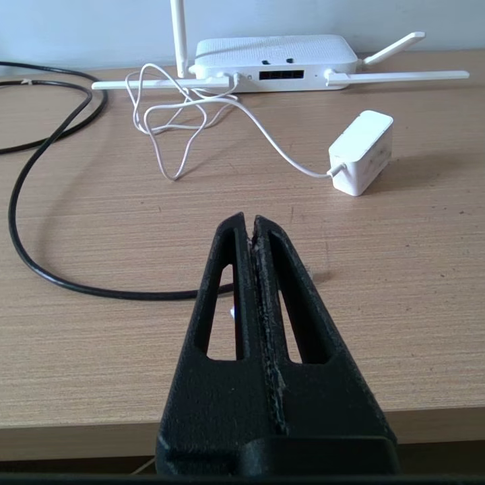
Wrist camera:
1. From the camera's point of view, which is nearer: the router or the white adapter?
The white adapter.
2. Planning a pinch grasp: is the white adapter narrower than the 17 centimetres finger gap? Reply YES or NO.
YES.
